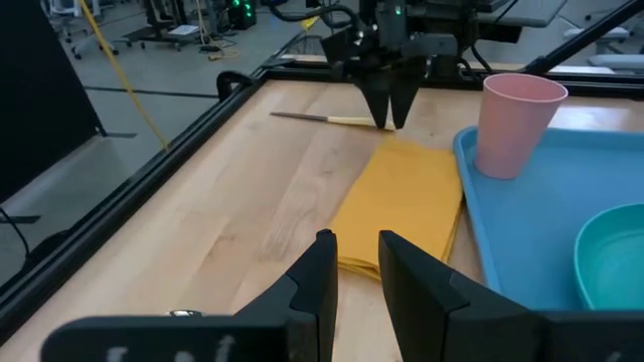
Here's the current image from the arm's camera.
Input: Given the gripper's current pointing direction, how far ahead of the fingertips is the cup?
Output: 257 millimeters
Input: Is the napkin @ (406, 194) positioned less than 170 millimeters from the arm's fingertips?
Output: no
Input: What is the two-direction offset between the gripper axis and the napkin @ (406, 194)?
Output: 80 millimeters right, then 80 millimeters down
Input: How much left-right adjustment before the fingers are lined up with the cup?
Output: 197 millimeters right
